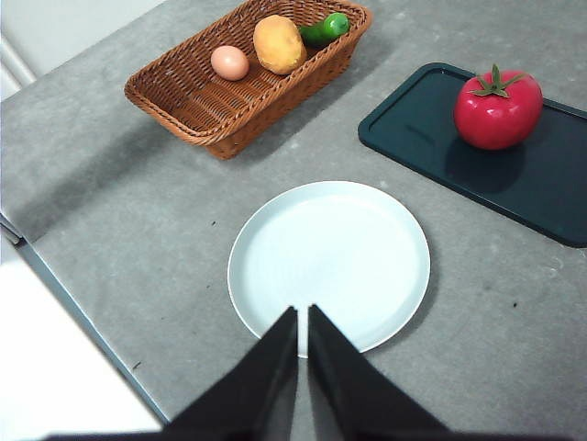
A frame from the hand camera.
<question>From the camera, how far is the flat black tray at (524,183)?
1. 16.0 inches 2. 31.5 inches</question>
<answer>1. 16.0 inches</answer>
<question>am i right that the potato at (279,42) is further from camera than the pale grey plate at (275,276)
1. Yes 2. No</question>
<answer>1. Yes</answer>
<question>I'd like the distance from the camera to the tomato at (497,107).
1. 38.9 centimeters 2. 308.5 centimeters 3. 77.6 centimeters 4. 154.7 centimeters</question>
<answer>1. 38.9 centimeters</answer>
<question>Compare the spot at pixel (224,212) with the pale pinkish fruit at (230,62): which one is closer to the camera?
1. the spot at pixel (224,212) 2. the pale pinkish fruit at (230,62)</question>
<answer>1. the spot at pixel (224,212)</answer>
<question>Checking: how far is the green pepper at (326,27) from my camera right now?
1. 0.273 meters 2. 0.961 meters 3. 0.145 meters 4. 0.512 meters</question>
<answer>4. 0.512 meters</answer>
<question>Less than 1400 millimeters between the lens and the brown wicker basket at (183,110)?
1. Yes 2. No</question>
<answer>1. Yes</answer>
